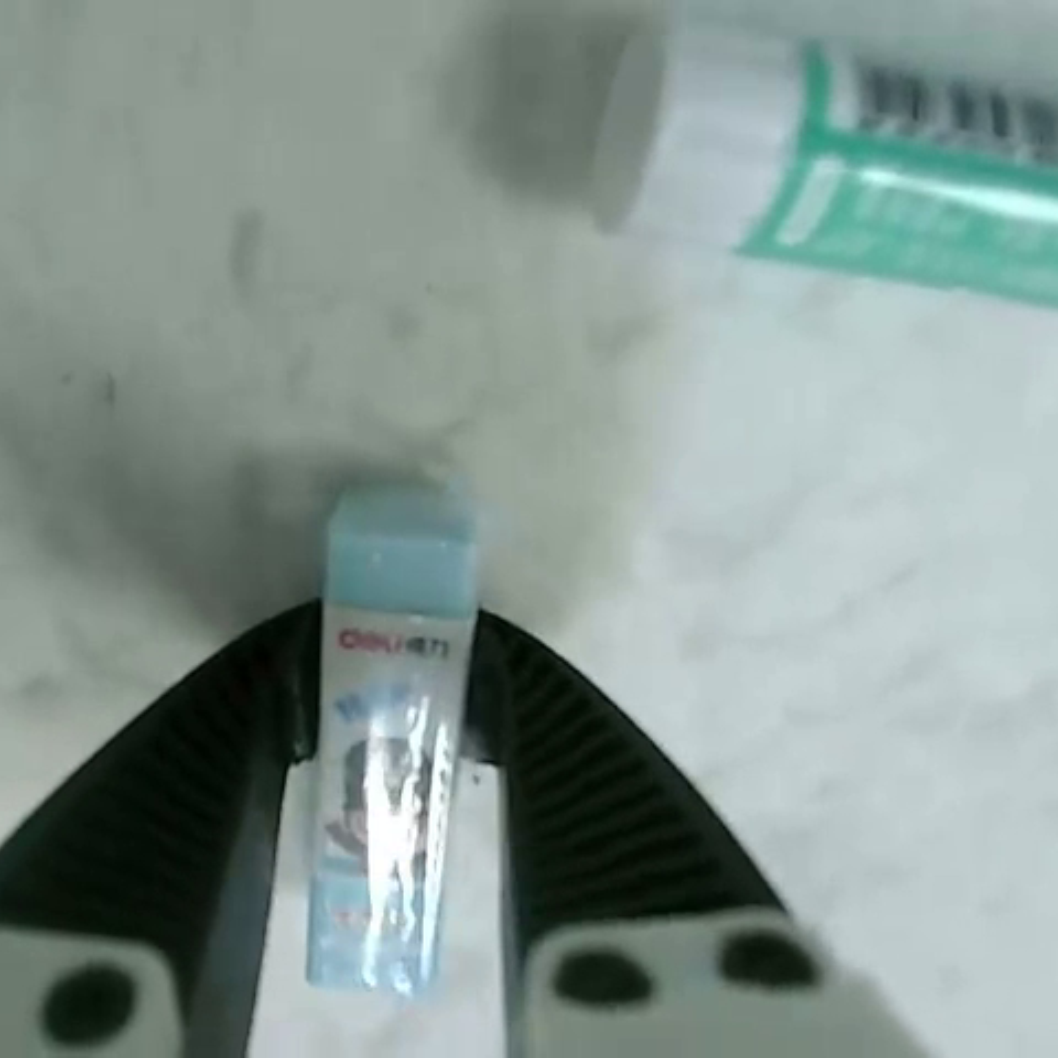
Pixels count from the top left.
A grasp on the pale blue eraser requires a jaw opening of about 1.7cm.
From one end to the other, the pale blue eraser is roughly 6.5cm.
